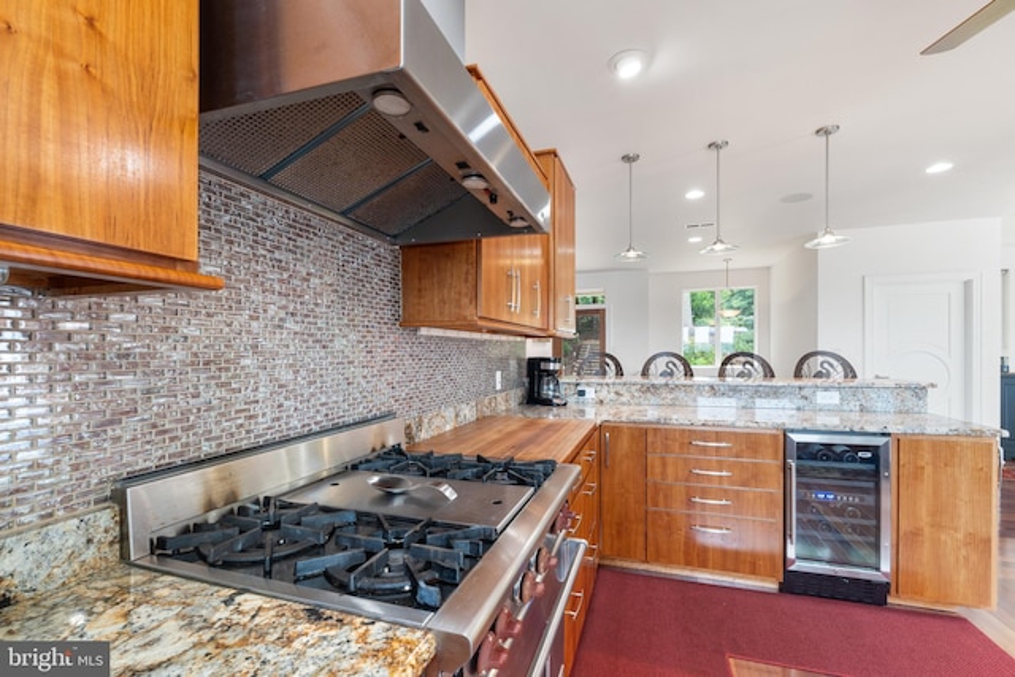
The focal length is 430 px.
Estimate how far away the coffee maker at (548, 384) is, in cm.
320.7
